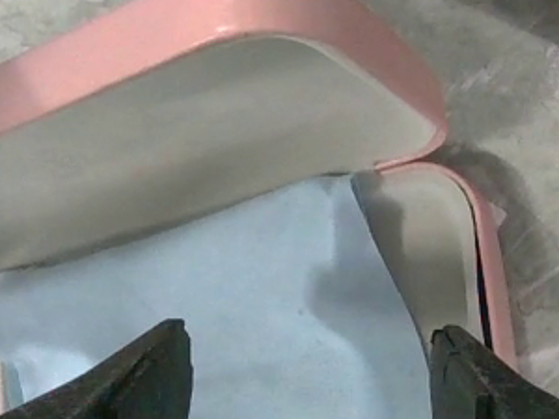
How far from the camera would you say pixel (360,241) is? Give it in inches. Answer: Around 6.9 inches.
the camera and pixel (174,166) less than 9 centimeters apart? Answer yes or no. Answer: no
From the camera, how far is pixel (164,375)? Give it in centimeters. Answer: Close to 13.0 centimeters.
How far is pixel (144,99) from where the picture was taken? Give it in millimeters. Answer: That's 127 millimeters.
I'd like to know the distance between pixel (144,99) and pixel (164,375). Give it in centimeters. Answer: It's about 4.8 centimeters.
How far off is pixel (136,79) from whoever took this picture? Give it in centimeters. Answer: That's 11.9 centimeters.
